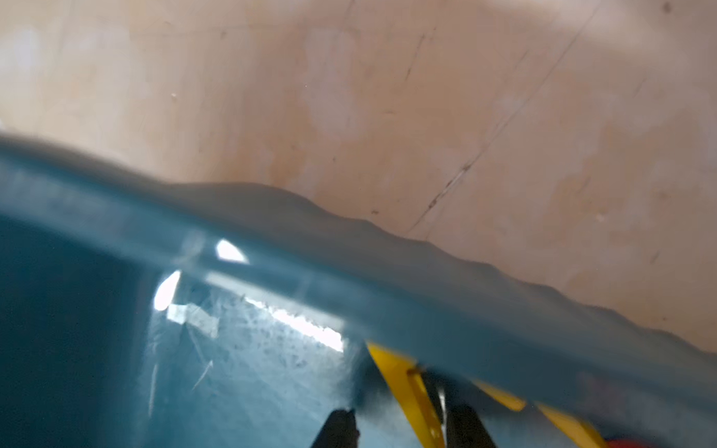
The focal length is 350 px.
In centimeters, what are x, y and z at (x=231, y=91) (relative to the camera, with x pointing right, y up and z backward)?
(-3.2, 3.2, -9.6)

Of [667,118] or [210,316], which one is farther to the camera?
[210,316]

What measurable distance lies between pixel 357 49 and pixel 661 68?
7.3 cm

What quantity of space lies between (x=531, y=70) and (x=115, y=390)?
0.14m

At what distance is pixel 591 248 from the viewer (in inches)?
3.38

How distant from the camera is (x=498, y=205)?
8.8cm

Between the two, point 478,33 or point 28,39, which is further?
point 28,39

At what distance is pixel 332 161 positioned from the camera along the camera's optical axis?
0.09 metres

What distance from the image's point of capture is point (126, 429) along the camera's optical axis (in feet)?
0.38

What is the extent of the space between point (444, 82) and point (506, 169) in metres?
0.03

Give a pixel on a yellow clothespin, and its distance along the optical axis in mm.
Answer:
[413, 400], 86 mm

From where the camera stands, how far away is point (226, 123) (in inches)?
3.85

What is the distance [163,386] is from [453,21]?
0.13 m

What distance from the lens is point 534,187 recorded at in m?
0.09

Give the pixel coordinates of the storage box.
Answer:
(434,309)

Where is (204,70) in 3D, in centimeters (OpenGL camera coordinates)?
(-3.9, 3.7, -9.6)

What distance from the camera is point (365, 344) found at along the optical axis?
9.9cm

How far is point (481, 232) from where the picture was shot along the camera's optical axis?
0.09 meters
